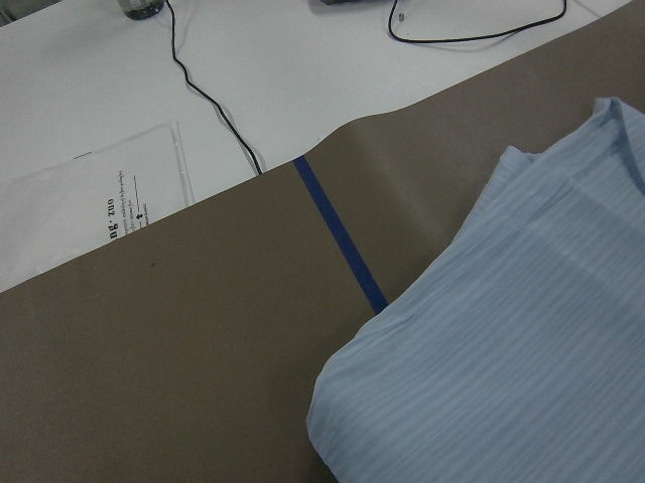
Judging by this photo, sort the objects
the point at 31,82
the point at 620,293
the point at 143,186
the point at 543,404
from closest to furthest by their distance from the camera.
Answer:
the point at 543,404, the point at 620,293, the point at 143,186, the point at 31,82

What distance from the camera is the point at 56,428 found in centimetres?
29.7

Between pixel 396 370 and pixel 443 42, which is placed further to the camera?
pixel 443 42

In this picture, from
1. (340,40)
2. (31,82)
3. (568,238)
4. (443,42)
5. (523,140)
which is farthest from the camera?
(31,82)

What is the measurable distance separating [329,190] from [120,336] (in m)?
0.181

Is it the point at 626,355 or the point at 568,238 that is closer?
the point at 626,355

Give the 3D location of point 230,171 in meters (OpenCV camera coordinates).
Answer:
(-0.105, -0.082, 0.530)

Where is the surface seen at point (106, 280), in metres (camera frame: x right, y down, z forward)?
(-0.162, 0.027, 0.351)

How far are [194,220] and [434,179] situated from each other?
0.610 ft

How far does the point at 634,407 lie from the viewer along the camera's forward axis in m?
0.241

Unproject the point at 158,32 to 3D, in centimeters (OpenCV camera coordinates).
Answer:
(-24.9, -32.2, 71.1)

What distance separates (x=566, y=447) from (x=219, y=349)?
205 millimetres

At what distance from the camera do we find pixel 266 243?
0.341 metres

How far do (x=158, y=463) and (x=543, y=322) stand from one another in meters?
0.239

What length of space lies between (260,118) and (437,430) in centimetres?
43.1

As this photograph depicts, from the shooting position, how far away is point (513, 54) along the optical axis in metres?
0.546

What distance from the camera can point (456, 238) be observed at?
11.85 inches

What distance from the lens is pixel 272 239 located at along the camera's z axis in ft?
1.120

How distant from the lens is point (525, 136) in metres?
0.347

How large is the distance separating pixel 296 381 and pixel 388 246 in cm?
10.9

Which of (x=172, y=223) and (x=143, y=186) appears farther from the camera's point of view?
(x=143, y=186)

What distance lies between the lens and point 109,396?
30.2 centimetres

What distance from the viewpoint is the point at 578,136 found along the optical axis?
33.8 cm
